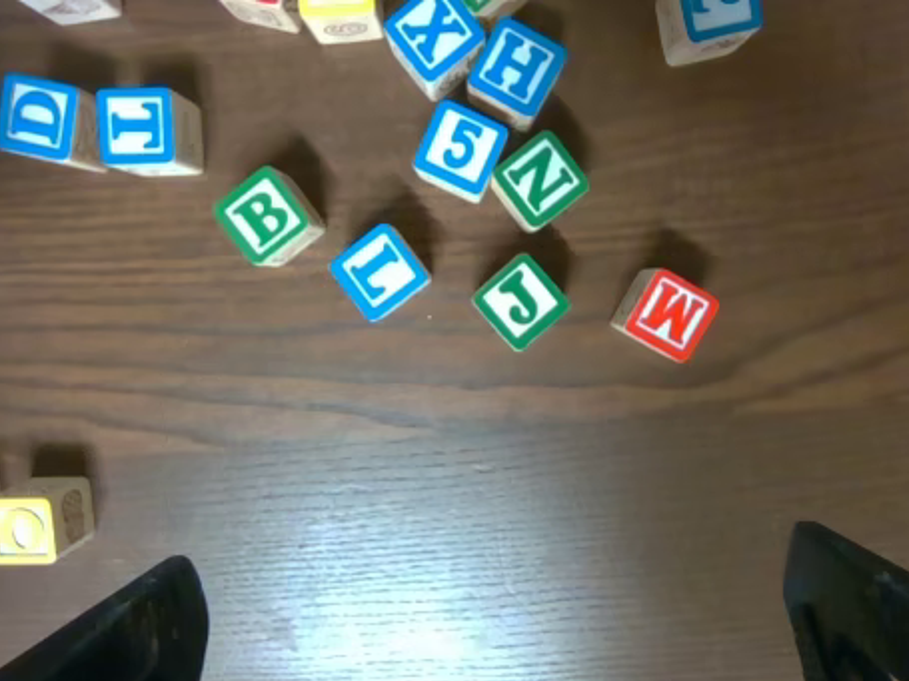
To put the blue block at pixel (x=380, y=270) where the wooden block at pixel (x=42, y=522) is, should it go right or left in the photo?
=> left
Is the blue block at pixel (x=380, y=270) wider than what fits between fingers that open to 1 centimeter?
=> yes
